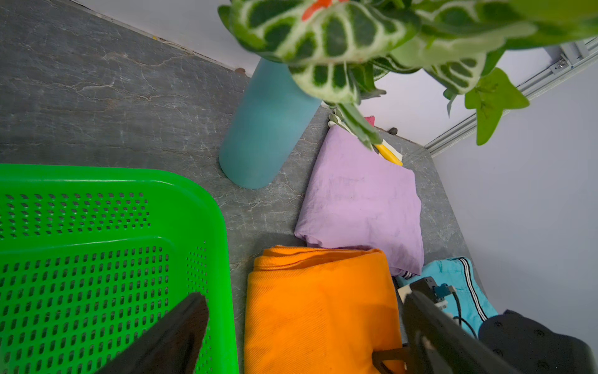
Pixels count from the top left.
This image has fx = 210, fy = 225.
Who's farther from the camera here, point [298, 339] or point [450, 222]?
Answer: Point [450, 222].
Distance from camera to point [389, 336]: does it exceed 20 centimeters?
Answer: Yes.
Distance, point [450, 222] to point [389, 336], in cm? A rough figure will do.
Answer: Around 50 centimeters.
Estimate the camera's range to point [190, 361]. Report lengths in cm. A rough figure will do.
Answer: Around 9 centimeters.
